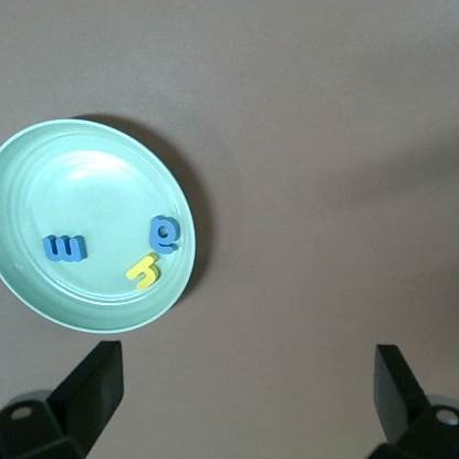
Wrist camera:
| the blue plate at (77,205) left-right offset from the gripper axis | Left 17.1 centimeters. |
| viewer distance to the blue plate | 39.0 centimeters. |
